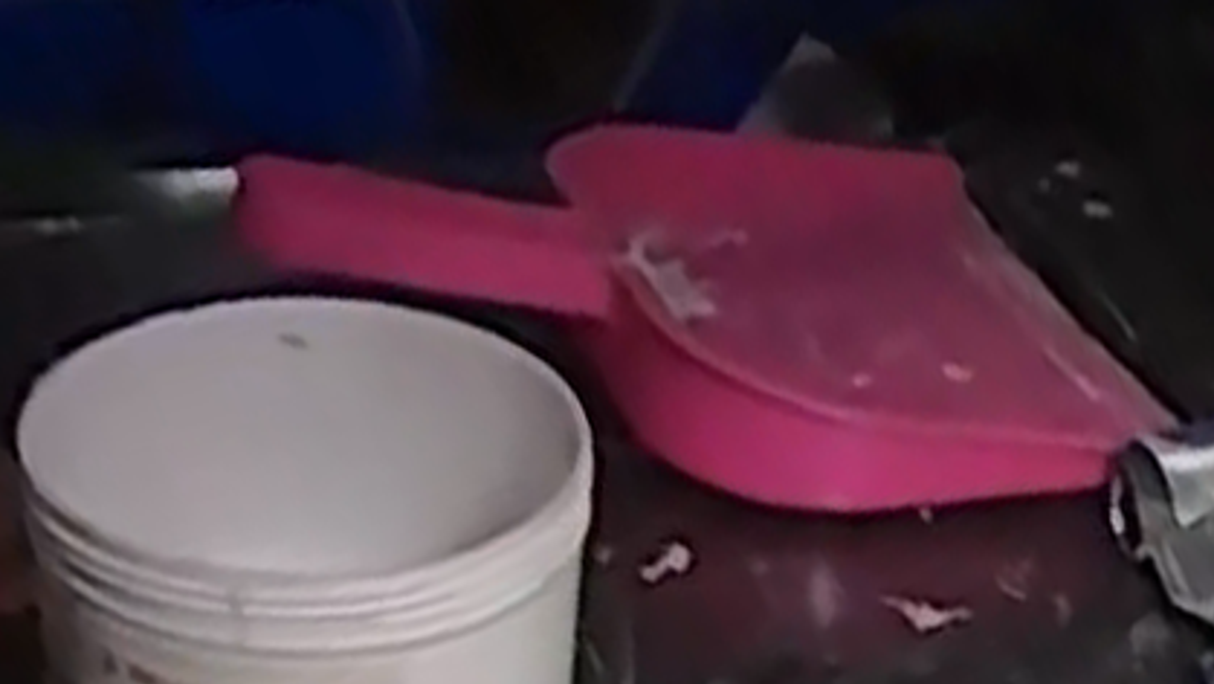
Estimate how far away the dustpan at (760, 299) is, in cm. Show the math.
Endpoints: (267, 257), (1088, 335)
True size ~ 19.5 cm
Apparent size = sqrt((1088 - 267)**2 + (335 - 257)**2) = 825 px
Focal length ~ 2290 px
Distance from the camera = focal length * true size / apparent size = 2290 * 19.5 / 825 = 54.1 cm
